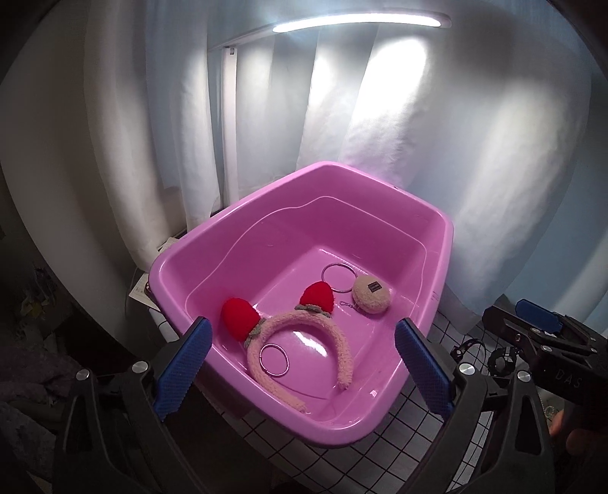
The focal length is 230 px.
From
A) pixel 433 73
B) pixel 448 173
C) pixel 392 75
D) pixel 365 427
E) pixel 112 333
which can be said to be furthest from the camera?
pixel 112 333

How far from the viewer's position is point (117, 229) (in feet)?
1.19

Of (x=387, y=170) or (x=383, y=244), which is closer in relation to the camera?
(x=387, y=170)

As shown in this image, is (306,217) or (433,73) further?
(306,217)

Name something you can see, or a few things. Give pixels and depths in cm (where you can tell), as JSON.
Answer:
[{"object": "lamp bar", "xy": [361, 19]}, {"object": "pink plastic tub", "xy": [440, 243], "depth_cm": 27.7}, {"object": "beige plush keychain", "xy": [370, 295], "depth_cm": 38.4}, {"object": "fuzzy pink headband", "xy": [304, 319], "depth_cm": 35.0}, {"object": "metal ring", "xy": [339, 275]}, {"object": "gridded cloth", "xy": [405, 416], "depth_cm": 27.1}]

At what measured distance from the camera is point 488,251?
276 millimetres

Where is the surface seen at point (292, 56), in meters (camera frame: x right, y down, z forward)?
(-0.024, -0.408, 0.355)

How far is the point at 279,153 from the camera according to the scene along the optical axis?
1.724ft

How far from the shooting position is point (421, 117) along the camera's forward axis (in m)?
0.27

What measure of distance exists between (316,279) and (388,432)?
0.31 m

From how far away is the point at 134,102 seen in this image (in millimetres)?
249

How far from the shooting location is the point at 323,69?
318mm

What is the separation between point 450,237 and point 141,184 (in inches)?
20.75

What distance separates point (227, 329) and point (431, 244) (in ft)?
1.11

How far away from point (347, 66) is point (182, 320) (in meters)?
0.45

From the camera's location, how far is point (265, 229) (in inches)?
13.29

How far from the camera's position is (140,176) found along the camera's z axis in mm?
341

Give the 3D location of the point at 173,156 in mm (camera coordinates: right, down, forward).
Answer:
(-246, -183, 362)
